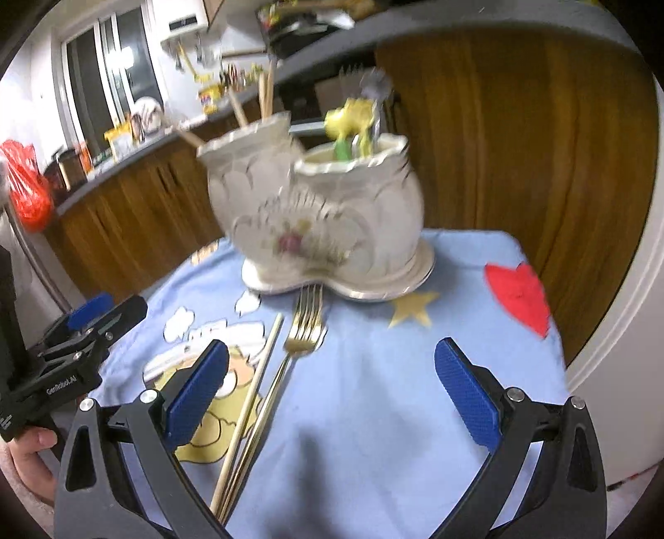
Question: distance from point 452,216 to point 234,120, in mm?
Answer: 1147

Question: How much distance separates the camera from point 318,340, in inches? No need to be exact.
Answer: 8

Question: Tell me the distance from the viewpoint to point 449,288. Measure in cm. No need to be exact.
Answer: 20

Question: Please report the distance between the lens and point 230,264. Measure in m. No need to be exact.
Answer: 0.30

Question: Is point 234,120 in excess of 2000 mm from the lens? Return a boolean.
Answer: false

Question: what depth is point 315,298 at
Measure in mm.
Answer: 213

